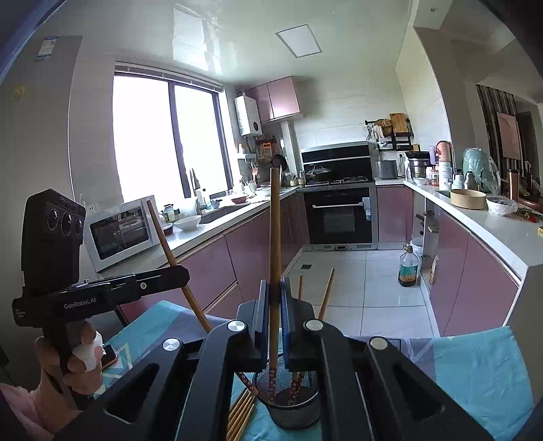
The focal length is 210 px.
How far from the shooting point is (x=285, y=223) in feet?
6.901

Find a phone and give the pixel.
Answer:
(108, 356)

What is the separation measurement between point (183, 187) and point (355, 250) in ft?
6.333

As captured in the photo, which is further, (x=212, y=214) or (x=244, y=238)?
(x=212, y=214)

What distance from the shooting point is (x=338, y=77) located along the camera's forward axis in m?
2.027

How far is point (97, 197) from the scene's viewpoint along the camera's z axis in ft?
2.914

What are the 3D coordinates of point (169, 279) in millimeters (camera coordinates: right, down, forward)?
(-78, 34, 140)

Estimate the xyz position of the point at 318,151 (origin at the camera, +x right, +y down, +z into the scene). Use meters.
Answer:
(0.576, -1.050, 2.441)

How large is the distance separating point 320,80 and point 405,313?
2769 millimetres

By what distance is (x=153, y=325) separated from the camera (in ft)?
1.453

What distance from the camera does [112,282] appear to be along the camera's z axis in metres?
0.104

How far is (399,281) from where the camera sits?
4.879ft

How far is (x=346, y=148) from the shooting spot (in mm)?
2286

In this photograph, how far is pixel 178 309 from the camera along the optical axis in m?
0.505

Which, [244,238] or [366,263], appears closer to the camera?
[244,238]

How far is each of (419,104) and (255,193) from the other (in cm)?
201.8

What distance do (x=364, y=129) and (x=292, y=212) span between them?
4.707 feet

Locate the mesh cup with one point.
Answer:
(288,403)

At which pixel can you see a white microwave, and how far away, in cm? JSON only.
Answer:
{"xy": [120, 231], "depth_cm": 74.3}

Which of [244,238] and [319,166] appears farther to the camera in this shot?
[319,166]
